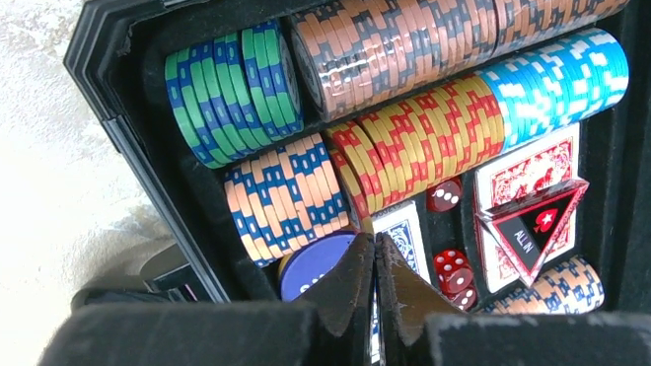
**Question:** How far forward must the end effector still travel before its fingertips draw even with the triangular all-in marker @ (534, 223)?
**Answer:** 5.5 centimeters.

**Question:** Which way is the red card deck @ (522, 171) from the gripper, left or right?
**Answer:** Right.

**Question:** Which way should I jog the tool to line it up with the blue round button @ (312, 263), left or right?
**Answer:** Left.

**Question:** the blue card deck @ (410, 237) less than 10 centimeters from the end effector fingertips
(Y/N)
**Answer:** Y.

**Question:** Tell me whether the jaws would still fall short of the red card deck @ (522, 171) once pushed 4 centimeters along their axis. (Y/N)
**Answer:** Y.

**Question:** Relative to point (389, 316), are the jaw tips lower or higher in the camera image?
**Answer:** Higher.

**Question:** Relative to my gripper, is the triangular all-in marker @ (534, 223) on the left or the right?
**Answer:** Right.

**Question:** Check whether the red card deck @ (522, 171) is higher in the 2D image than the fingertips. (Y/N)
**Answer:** Y.

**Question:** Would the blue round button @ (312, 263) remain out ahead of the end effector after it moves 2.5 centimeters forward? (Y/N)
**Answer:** N.

